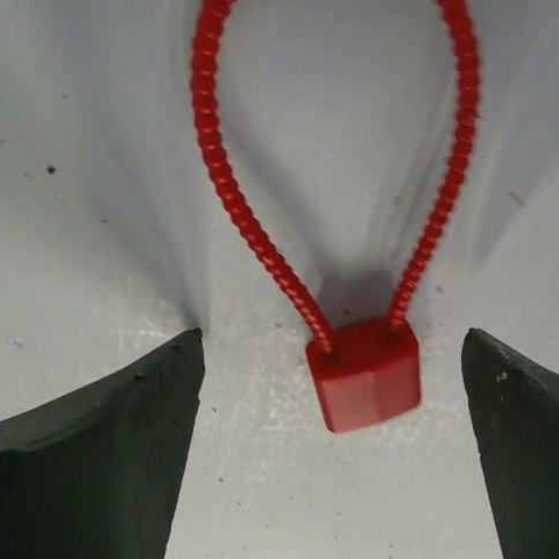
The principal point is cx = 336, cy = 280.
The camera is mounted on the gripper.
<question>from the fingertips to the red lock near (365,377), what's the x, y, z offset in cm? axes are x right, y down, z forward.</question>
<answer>(1.0, 1.0, -0.2)</answer>
